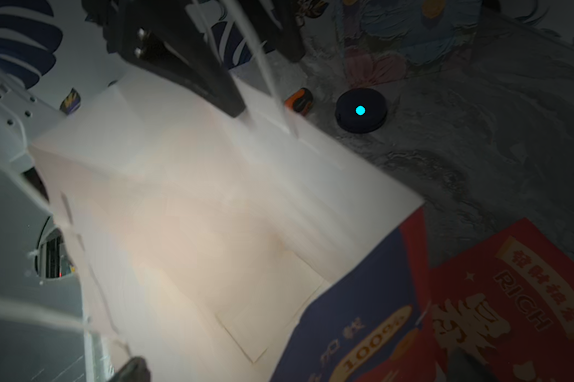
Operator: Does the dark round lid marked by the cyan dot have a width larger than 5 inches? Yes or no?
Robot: No.
